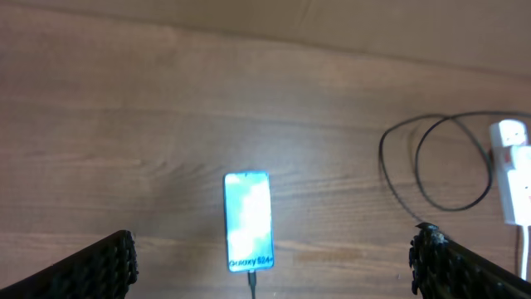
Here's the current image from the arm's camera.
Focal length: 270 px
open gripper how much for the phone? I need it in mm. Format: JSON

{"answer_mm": 76}

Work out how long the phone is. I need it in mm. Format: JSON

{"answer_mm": 159}

